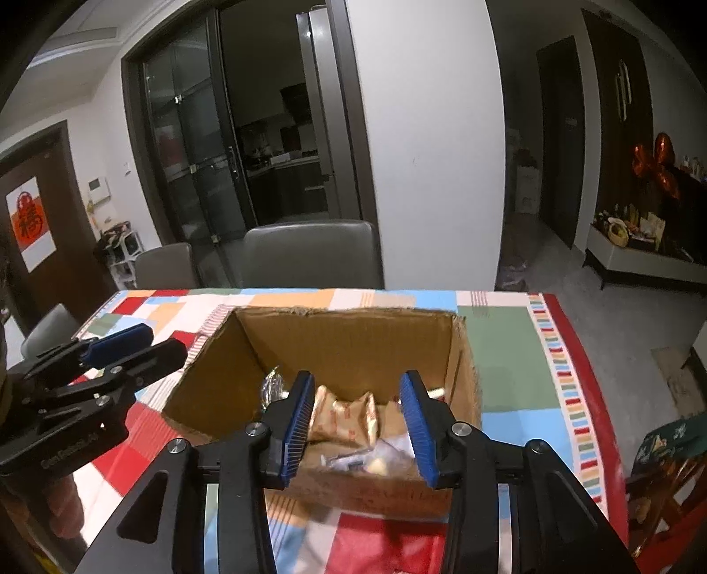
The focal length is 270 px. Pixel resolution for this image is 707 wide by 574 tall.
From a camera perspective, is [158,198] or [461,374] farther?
[158,198]

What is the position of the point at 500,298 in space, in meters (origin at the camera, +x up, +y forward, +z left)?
(0.012, 0.464, -0.268)

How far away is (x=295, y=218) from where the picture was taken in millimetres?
3250

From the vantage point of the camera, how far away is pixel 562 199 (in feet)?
6.661

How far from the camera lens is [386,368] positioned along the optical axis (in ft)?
0.914

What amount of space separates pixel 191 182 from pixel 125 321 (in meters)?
1.206

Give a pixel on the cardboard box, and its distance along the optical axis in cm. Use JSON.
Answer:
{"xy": [354, 340], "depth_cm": 26.4}

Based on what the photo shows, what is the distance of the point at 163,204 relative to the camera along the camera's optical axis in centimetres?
149.2

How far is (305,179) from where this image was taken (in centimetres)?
306.9

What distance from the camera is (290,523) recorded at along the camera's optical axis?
21.2cm

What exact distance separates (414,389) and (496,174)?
120.6cm

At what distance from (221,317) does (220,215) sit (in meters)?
1.282

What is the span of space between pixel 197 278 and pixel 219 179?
3.236ft

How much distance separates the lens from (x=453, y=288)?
4.514ft

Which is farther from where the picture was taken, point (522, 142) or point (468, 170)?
point (522, 142)

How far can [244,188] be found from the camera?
52.97 inches

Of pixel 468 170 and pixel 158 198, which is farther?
pixel 158 198

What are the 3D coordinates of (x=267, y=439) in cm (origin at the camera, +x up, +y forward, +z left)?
(-4.1, 7.3, 2.8)
